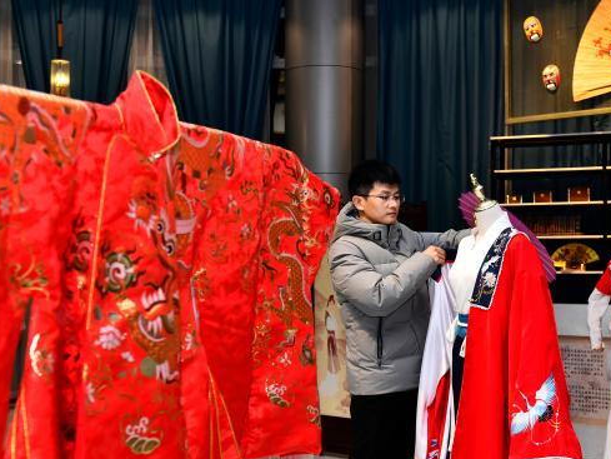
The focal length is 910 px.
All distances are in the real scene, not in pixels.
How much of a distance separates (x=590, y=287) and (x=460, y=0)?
253 centimetres

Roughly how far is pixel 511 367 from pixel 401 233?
764 mm

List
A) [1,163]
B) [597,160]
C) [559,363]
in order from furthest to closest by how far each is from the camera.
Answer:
[597,160] → [559,363] → [1,163]

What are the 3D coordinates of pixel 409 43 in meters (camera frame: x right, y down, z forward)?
(0.86, -1.53, 7.54)

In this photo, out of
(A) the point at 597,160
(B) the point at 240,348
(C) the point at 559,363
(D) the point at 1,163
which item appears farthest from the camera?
(A) the point at 597,160

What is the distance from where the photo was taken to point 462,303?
2.69m

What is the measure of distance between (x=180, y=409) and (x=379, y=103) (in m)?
6.66

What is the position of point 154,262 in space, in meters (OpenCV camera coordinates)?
(-0.17, 0.04, 1.05)

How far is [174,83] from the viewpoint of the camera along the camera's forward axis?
766 centimetres

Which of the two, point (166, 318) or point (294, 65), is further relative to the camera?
point (294, 65)

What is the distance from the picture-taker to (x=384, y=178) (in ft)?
9.64

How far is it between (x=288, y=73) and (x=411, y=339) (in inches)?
185

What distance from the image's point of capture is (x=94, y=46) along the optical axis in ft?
24.9

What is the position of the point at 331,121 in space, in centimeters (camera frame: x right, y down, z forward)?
(21, -84, 719)

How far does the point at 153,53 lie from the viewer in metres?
7.86

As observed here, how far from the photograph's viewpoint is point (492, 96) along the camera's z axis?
284 inches

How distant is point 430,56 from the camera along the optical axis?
7457 mm

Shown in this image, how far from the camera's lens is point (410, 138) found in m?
7.45

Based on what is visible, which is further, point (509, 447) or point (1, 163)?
point (509, 447)

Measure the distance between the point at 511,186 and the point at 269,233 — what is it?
583 centimetres

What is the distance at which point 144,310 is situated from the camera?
3.40ft

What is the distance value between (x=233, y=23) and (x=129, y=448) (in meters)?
7.02

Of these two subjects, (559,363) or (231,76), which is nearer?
(559,363)
